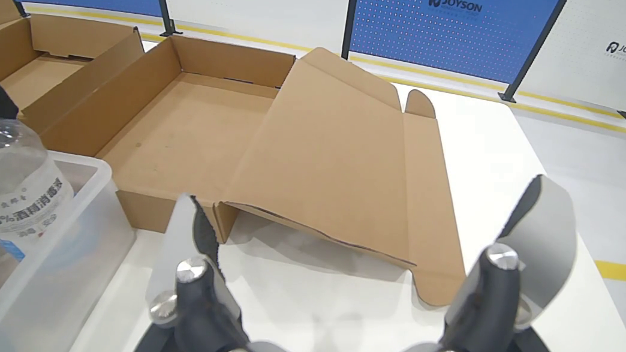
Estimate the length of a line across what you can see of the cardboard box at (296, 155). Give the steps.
Real size ≈ 48.2 cm
Edge pixels: (84, 100), (450, 195)
Size in pixels = √((450 − 84)² + (195 − 100)²) = 378 px
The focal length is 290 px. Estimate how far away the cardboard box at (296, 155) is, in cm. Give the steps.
Depth = focal length × real size / size in pixels = 290 × 48.2 / 378 = 37.0 cm
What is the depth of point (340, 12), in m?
2.178
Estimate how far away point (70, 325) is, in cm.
21.0
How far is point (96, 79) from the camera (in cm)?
39.4
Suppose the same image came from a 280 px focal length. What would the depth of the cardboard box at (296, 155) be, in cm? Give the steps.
Depth = focal length × real size / size in pixels = 280 × 48.2 / 378 = 35.7 cm
